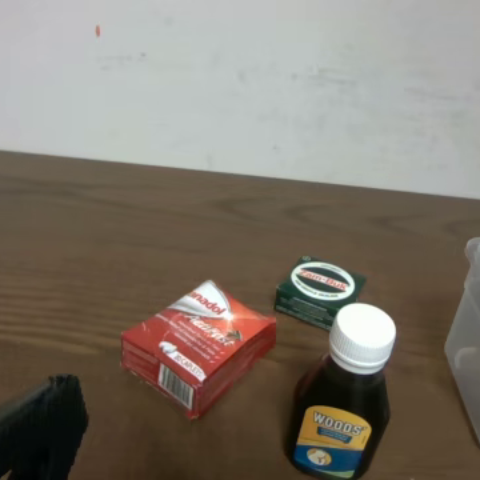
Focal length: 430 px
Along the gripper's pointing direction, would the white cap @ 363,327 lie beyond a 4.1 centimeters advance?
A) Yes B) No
A

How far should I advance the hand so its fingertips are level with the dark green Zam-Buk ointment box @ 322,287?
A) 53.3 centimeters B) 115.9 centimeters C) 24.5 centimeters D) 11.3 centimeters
C

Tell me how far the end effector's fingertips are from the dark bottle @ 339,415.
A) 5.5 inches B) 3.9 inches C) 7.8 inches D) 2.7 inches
A

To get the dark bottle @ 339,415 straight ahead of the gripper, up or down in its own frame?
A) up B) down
B

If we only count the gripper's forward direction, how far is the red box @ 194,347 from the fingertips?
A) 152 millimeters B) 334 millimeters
A

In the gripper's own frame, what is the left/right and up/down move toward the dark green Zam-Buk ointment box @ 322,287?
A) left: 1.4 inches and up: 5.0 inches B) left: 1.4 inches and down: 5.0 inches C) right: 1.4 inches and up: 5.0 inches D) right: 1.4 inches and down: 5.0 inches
D

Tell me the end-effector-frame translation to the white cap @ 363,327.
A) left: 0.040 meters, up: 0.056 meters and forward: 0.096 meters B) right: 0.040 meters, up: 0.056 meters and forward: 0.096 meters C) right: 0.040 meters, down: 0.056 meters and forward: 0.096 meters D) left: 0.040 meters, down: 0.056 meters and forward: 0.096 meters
C

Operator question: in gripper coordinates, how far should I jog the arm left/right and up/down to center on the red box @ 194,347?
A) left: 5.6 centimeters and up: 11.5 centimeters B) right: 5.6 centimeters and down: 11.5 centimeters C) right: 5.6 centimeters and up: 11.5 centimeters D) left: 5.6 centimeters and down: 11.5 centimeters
D

